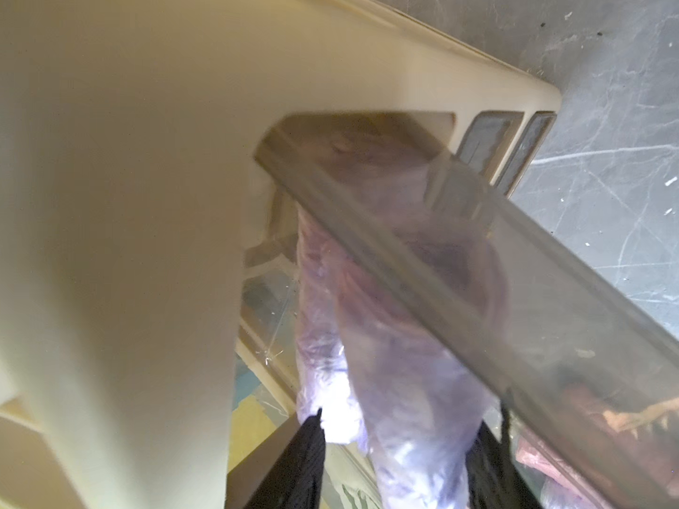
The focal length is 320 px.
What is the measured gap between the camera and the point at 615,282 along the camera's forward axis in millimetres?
199

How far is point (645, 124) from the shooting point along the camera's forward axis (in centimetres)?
16.6

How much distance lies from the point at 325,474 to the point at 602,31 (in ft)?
2.260

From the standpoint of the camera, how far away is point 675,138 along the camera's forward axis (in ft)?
0.519

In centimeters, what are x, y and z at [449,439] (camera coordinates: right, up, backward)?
(2.9, -4.5, -8.0)

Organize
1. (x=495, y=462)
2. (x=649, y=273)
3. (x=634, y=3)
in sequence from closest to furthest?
(x=495, y=462), (x=634, y=3), (x=649, y=273)

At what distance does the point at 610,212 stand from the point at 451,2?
0.182 meters

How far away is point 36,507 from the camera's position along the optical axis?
0.531ft

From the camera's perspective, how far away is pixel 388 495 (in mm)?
95

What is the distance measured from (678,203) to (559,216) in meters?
0.065

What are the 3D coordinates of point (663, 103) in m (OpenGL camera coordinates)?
(0.188, 0.082, -0.158)

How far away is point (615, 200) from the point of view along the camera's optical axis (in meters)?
0.187

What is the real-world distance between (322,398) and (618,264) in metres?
0.218

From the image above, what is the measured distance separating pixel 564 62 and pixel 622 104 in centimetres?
4.4

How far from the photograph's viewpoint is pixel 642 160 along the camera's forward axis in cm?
17.2

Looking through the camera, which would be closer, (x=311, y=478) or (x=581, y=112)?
(x=311, y=478)

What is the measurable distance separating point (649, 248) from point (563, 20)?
0.487ft

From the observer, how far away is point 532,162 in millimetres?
216

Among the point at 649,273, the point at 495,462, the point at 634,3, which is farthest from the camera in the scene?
the point at 649,273

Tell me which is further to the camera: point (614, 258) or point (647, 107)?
point (614, 258)

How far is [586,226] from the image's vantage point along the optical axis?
20.2 centimetres

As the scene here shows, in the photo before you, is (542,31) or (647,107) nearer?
(647,107)

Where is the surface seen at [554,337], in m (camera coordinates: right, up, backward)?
(0.048, -0.017, -0.065)
